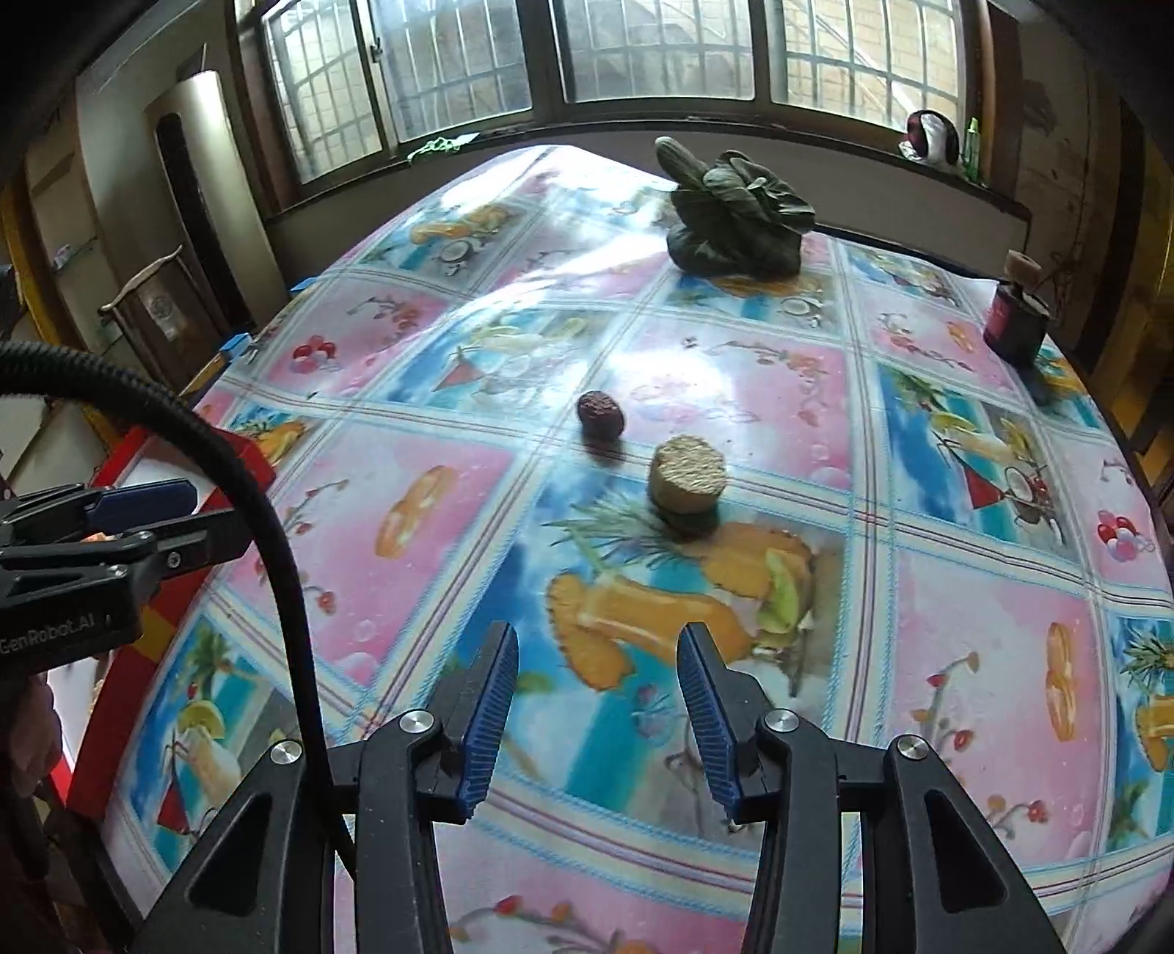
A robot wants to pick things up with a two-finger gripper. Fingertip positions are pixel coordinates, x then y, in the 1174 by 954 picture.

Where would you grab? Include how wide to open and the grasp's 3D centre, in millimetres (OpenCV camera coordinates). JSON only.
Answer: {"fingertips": [[572, 448], [628, 408]], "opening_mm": 37, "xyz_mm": [5, -44, 209]}

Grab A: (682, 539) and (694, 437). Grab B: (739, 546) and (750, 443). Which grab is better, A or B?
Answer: A

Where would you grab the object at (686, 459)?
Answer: [[625, 478], [749, 488]]

